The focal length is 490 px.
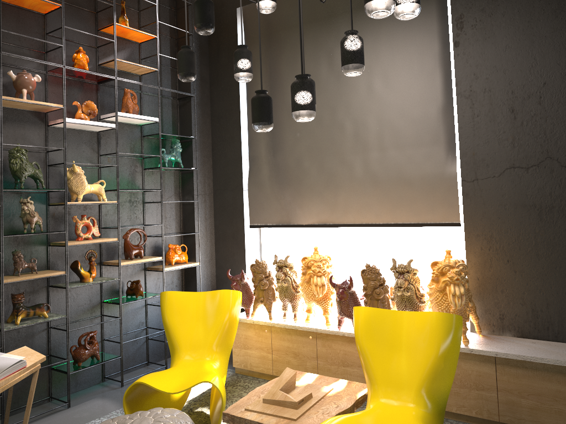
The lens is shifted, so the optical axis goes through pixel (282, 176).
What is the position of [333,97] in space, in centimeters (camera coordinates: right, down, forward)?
(47, -75, 464)

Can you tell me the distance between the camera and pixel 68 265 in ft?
13.8

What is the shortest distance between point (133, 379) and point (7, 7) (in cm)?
336

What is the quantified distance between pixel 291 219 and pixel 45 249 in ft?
7.28

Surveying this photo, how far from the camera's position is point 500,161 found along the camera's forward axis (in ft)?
11.7

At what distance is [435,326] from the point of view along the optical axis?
9.01 ft

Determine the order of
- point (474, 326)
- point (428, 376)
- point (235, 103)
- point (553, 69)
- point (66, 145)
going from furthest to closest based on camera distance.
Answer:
point (235, 103), point (66, 145), point (474, 326), point (553, 69), point (428, 376)

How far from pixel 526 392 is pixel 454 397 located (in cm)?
47

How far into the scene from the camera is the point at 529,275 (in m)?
3.44

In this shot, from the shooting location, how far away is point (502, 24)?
3.58m

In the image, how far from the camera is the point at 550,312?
3.36 m

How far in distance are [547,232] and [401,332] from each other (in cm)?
135

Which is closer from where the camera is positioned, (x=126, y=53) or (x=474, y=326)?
(x=474, y=326)

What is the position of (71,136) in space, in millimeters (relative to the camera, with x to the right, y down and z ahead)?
(-1866, -358, 4315)

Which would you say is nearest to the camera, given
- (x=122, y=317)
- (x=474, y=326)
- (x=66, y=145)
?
(x=474, y=326)

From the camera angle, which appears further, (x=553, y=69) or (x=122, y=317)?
(x=122, y=317)

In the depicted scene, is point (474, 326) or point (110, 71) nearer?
point (474, 326)

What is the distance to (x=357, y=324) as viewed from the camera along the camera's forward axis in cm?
298

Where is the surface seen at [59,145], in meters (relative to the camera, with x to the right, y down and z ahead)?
(-1.93, -0.27, 4.22)

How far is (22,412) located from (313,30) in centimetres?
413

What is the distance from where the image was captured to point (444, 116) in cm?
404

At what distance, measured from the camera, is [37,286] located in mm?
3979

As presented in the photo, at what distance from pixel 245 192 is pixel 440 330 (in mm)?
2924
